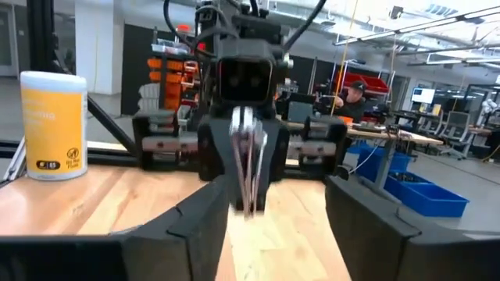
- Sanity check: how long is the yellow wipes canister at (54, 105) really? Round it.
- It comes to about 21 centimetres.
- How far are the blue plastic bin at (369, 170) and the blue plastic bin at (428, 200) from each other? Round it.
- I get 81 centimetres.
